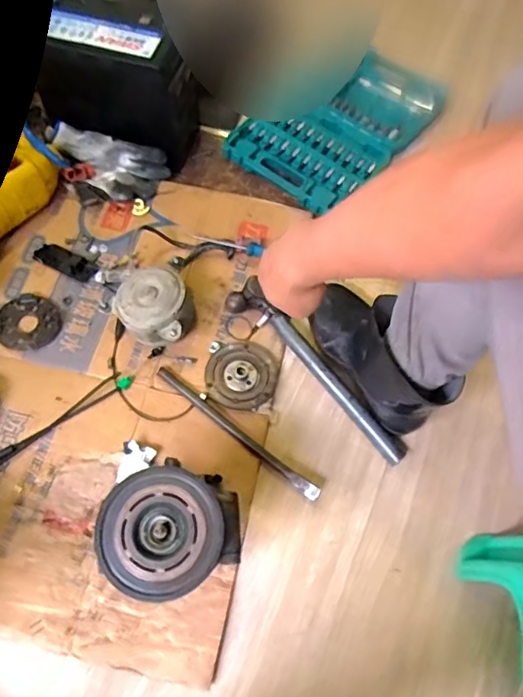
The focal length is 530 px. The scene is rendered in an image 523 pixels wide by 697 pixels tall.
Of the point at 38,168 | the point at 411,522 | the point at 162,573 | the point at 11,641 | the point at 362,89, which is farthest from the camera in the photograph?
the point at 362,89

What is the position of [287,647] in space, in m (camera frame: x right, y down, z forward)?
(0.031, 0.348, 0.616)

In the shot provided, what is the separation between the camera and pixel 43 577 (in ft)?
2.07

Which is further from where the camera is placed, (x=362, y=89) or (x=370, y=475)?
(x=362, y=89)

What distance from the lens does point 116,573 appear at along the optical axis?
0.47m

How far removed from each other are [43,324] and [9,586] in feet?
1.12

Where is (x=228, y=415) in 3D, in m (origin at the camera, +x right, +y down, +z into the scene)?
(-0.045, 0.091, 0.711)

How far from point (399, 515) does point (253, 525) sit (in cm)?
19.1

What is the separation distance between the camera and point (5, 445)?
69.2 cm

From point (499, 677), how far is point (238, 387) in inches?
18.36

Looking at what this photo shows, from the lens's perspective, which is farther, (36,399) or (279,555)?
(36,399)

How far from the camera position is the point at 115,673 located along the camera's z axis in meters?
0.60

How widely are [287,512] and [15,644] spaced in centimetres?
34.5

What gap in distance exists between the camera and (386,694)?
600 millimetres

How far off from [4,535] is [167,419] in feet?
0.79

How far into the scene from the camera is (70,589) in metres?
0.63

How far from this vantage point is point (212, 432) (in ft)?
2.31

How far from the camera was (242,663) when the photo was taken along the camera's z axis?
0.60 meters

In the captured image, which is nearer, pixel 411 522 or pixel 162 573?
pixel 162 573

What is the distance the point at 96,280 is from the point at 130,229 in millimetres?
109

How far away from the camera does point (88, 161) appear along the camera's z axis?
857mm

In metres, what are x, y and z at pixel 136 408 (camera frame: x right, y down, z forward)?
(-0.169, 0.081, 0.719)

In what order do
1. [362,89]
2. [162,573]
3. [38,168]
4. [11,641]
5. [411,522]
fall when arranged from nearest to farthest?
[162,573] → [11,641] → [411,522] → [38,168] → [362,89]
